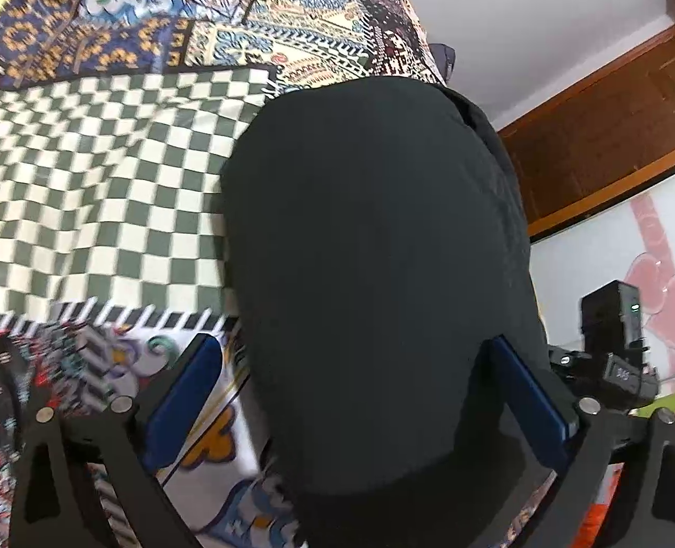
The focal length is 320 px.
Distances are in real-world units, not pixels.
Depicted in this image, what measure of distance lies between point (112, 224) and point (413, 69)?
18.40 inches

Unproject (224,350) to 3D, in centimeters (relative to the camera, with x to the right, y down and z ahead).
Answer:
(-5.5, 3.8, 14.7)

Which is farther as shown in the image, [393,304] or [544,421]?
[393,304]

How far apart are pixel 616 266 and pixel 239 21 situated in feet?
4.245

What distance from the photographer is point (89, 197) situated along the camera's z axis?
142 mm

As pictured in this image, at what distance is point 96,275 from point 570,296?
1.328 m

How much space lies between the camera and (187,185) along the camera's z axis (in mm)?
165

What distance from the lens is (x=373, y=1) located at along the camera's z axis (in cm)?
39.4

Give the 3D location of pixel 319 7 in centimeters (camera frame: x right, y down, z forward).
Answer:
(-3.2, -37.5, 33.7)

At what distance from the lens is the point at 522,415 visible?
0.081 metres

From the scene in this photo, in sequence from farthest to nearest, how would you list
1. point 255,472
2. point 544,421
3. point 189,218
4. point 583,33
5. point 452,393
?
point 583,33 > point 189,218 > point 255,472 > point 452,393 > point 544,421

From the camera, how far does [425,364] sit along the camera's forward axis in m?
0.107

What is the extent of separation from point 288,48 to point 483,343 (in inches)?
10.47

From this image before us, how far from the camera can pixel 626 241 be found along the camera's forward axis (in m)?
0.801

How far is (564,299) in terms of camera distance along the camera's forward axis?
1.012 m

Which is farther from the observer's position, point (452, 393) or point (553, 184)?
point (553, 184)

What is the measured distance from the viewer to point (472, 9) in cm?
101.4
